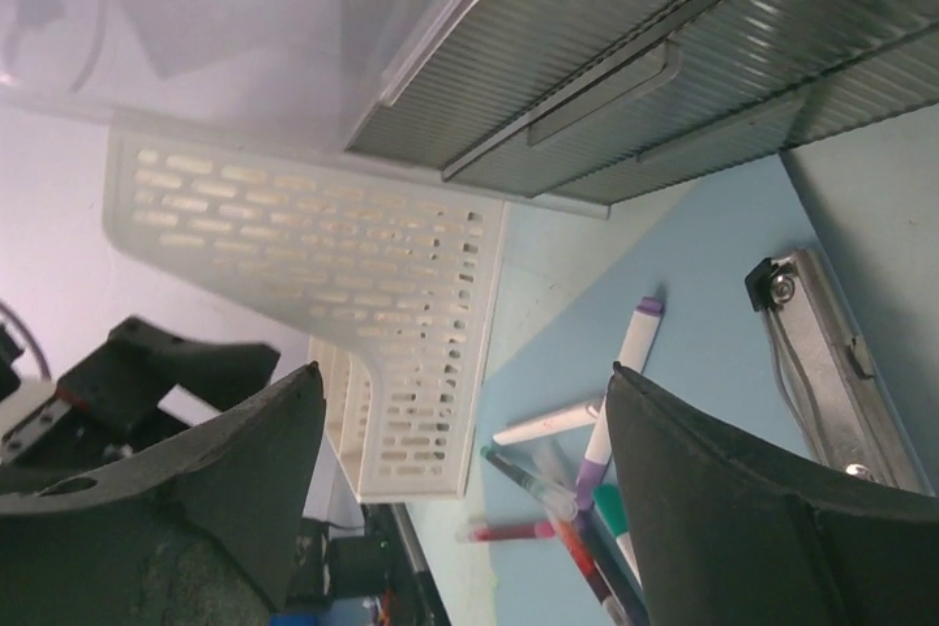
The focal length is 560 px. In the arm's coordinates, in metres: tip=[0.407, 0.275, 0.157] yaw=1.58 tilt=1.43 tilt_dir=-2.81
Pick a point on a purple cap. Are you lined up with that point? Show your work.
Purple cap: pixel (651, 305)
Spot straight below the gripper: (792, 407)
Offset right in the picture ≈ -0.065 m
Offset up in the picture ≈ 0.060 m
Picture right, in the arm's axes = (cos(yaw), sin(yaw)) = (cos(1.58), sin(1.58)) = (-0.009, 1.000)
Picture up, in the arm's axes = (-sin(yaw), cos(yaw)) = (-1.000, -0.009)
Move = offset right × picture right + offset up × picture up = -0.065 × (-0.009, 1.000) + 0.060 × (-1.000, -0.009) = (-0.059, -0.066) m
Goal = tip + move = (0.407, 0.275) + (-0.059, -0.066) = (0.348, 0.209) m
Distance to move = √((-0.059)² + (-0.066)²) = 0.089 m
Lined up (within 0.02 m)? 0.089 ≥ 0.02, so no
